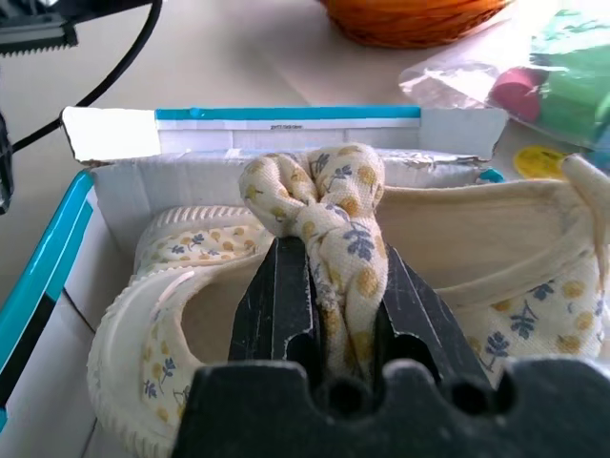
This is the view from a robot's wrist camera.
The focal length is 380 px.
Measure the surface at (173, 360) to the surface at (342, 173), straight line. Give it in m. -> Around 0.077 m, point to point.
How far does the surface at (268, 216) sit from the surface at (284, 288) in m? -> Roughly 0.028 m.
What's the depth to the surface at (342, 173) in m? -> Its depth is about 0.091 m.
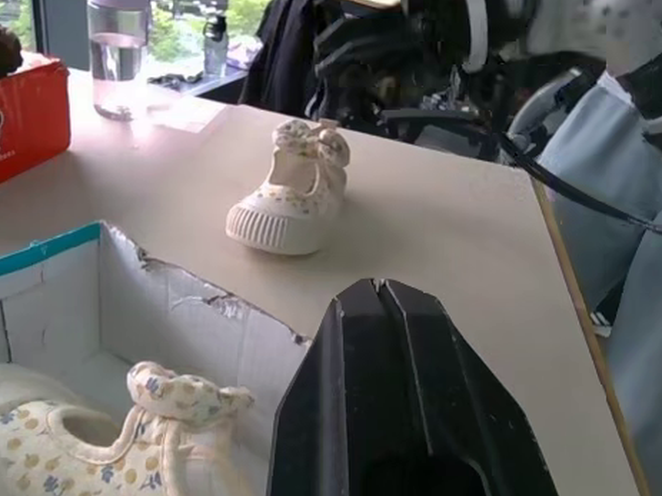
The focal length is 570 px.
Measure the surface at (313, 278) to the surface at (363, 23), straight line. Give it in m. -> Around 0.191 m, point to point.
How far does the surface at (538, 302) sit from the surface at (116, 328) in m? -> Roughly 0.326 m.
What's the depth to the surface at (120, 472) in m? -> Its depth is about 0.198 m.
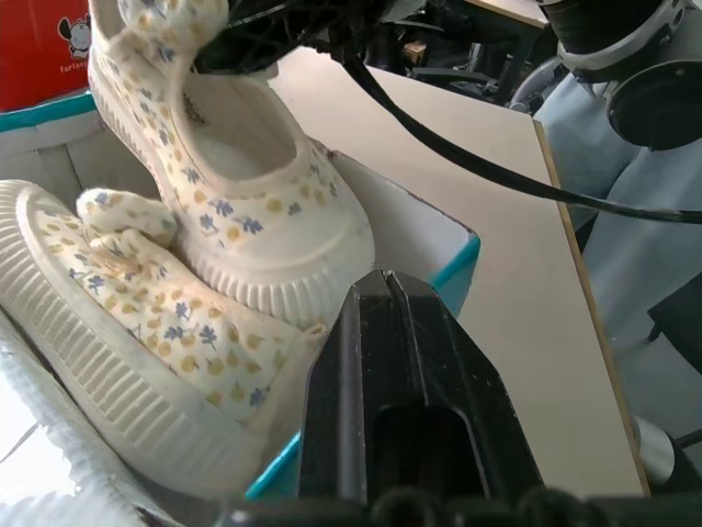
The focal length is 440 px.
Measure the surface at (545, 167) to the surface at (193, 226), straight line. Give it in m. -> Around 0.488 m, point to point.
How far does the surface at (244, 287) sit from the surface at (623, 417) in m? -> Roughly 0.247 m.
What's the depth to the surface at (193, 226) in m? -> Its depth is about 0.168 m.
